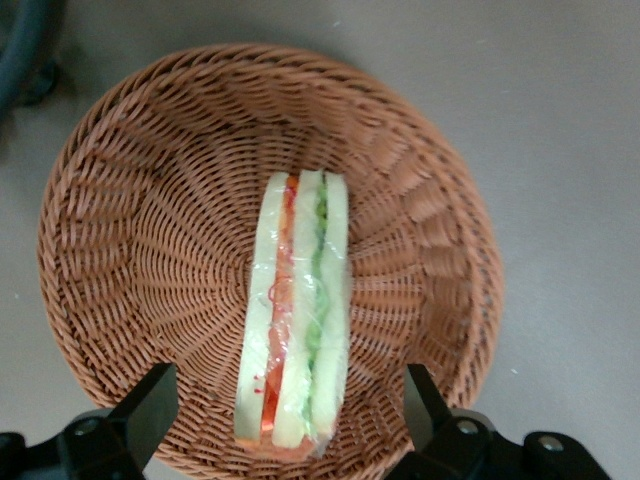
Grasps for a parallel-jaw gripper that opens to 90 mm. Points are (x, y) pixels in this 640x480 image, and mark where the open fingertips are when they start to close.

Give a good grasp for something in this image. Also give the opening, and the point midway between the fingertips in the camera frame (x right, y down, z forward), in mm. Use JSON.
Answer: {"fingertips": [[239, 305], [370, 316]], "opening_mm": 74, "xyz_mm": [-11, 36, 213]}

